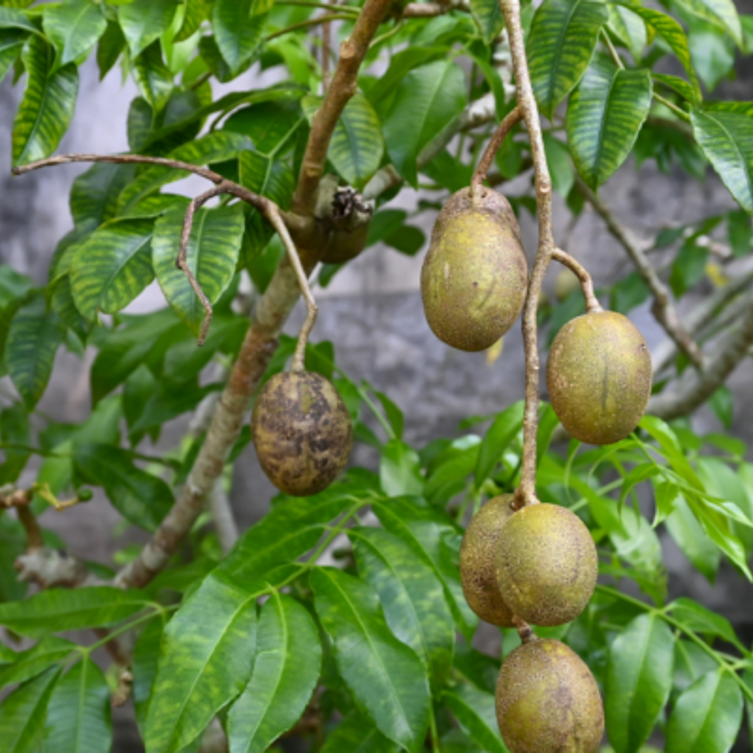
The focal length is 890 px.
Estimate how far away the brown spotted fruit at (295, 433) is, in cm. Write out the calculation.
Edge pixels: (301, 369), (301, 496)
Actual size ≈ 7.1 cm
Size in pixels = 496 - 369 = 127 px
Depth = focal length * actual size / size in pixels = 890 * 7.1 / 127 = 49.8 cm
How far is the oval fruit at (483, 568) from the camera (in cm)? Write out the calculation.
Edge pixels: (495, 496), (498, 626)
Actual size ≈ 6.3 cm
Size in pixels = sqrt((498 - 495)^2 + (626 - 496)^2) = 130 px
Depth = focal length * actual size / size in pixels = 890 * 6.3 / 130 = 43.1 cm
